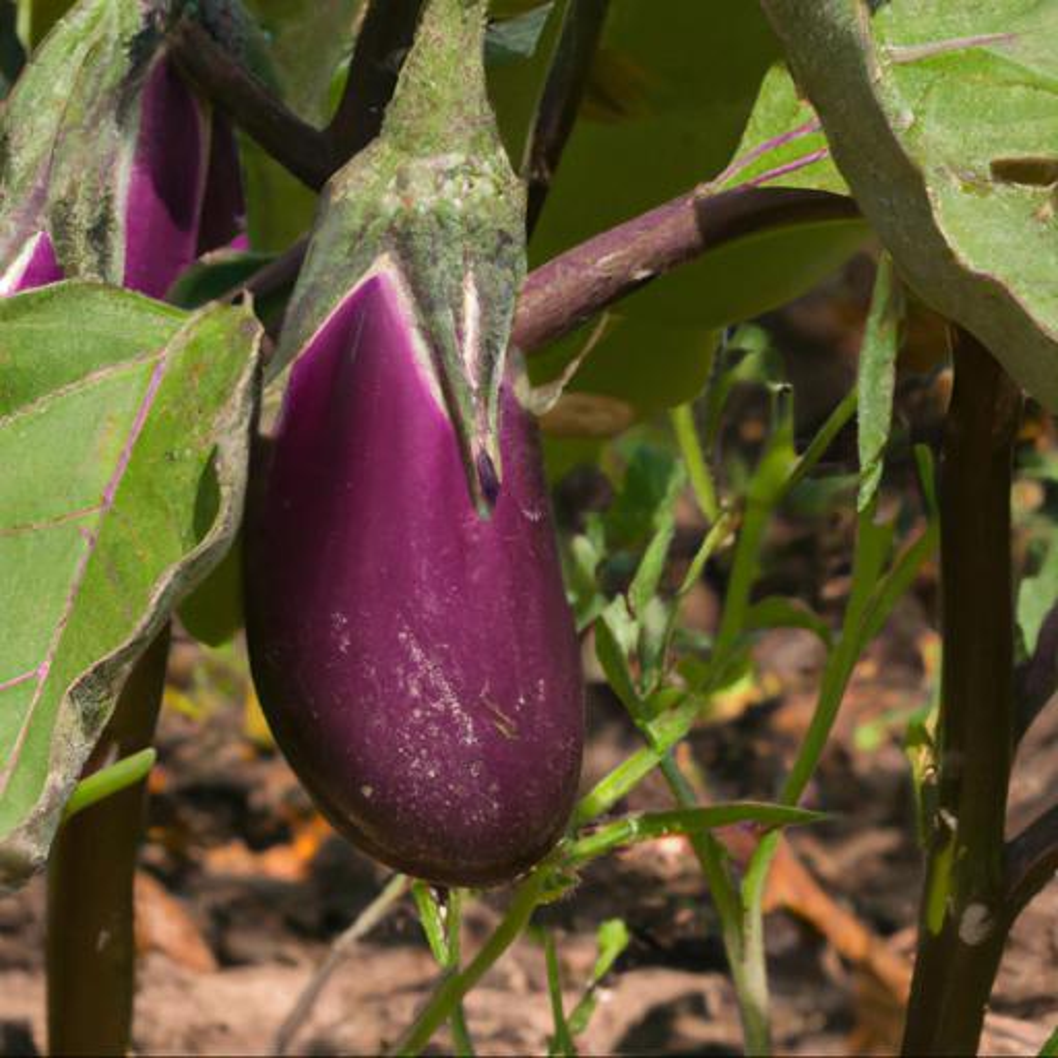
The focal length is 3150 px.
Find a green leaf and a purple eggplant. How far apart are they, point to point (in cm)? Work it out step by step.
Green leaf: at (879, 379), depth ~ 73.6 cm
Purple eggplant: at (412, 610), depth ~ 68.4 cm
Gap across the image ~ 11.9 cm
Depth gap = 73.6 - 68.4 = 5.2 cm
Total distance = sqrt(gap across the image**2 + depth gap**2) = sqrt(11.9**2 + 5.2**2) = 13.0 cm
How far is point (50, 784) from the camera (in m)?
0.63
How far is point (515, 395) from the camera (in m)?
0.70
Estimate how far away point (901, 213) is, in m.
0.63
